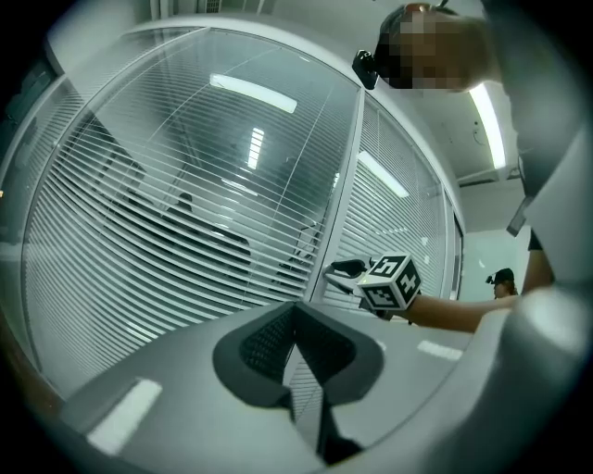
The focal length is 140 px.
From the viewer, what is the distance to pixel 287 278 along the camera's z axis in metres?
0.349

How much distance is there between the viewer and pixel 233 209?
317mm

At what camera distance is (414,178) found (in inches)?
29.09

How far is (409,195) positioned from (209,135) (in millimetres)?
953

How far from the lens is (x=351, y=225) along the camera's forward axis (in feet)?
1.487

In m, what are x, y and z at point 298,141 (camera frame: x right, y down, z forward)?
(0.005, -0.312, 0.407)

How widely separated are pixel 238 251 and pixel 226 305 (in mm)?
132

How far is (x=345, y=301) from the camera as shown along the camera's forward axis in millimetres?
415

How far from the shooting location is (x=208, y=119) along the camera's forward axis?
29.9 cm

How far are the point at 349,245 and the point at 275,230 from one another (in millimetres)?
249

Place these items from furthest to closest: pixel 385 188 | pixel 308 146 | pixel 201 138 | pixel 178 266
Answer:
pixel 385 188 → pixel 308 146 → pixel 201 138 → pixel 178 266

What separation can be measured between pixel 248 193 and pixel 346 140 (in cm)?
46.4

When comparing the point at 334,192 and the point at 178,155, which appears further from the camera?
the point at 334,192

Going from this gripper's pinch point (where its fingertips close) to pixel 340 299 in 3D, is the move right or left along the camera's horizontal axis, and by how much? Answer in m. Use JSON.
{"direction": "right", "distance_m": 0.128}

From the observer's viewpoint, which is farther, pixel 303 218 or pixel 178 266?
pixel 303 218

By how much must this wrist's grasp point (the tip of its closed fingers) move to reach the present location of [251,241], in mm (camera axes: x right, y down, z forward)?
(-117, -41, 214)

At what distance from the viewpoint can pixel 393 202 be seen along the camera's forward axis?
1.888 feet

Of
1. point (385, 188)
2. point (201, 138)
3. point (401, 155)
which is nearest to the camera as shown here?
point (201, 138)

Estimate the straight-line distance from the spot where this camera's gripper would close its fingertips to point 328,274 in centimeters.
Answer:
23.8

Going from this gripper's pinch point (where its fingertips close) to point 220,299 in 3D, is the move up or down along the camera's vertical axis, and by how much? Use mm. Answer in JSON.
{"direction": "down", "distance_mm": 91}

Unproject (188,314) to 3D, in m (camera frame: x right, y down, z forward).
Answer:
(-0.246, 0.178, 0.245)

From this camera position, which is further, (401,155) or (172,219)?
(401,155)

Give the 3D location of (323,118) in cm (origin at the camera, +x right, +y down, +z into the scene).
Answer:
(10.8, -47.8, 46.7)

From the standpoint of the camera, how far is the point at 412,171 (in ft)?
2.432

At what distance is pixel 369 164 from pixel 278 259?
55.9 cm

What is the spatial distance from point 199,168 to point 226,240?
194 mm

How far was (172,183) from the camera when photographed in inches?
10.21
